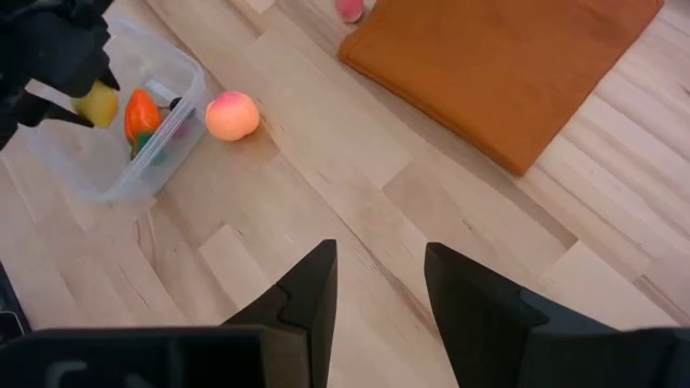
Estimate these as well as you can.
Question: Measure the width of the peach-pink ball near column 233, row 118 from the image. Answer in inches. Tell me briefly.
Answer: 2.1 inches

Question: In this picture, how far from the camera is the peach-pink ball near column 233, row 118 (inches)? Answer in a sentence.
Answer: Its depth is about 13.8 inches.

